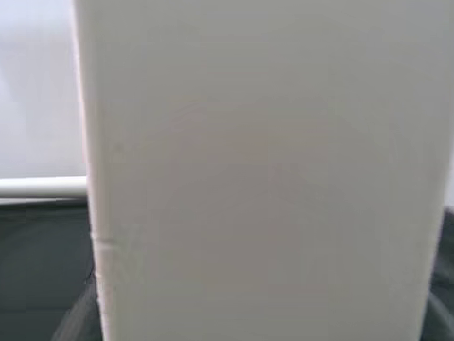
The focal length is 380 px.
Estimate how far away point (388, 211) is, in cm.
5.5
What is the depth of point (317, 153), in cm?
5.3
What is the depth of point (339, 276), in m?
0.056
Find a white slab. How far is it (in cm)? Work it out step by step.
Position in the image: (282, 218)
Edges: (90, 208), (444, 208)
Span in the image = 444 - 90 = 354 px
Physical span ≈ 5.1 cm
Depth = focal length × physical span / span in the image = 380 × 5.1 / 354 = 5.5 cm
